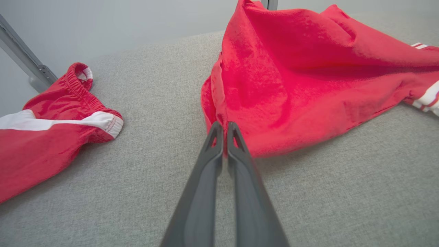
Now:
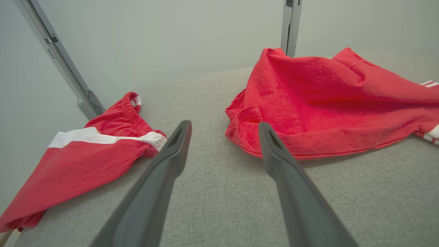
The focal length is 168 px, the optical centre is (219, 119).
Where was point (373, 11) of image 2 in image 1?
out of view
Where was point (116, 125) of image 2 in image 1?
[61, 104]
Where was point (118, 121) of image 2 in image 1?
[64, 100]
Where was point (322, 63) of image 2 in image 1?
[308, 17]
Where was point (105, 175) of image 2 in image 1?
[41, 170]
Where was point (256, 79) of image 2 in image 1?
[229, 39]
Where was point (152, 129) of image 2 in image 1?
[104, 108]
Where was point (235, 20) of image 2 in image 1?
out of view
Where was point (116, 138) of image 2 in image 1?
[51, 123]
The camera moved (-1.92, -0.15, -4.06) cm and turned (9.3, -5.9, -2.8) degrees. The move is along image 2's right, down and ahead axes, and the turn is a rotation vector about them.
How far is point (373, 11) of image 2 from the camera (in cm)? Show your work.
In image 1: out of view, so can't triangulate
Depth ≈ 70.6 cm
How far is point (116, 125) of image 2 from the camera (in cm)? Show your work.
In image 1: (61, 104)
Lens distortion: too large to triangulate
Depth ≈ 29.9 cm
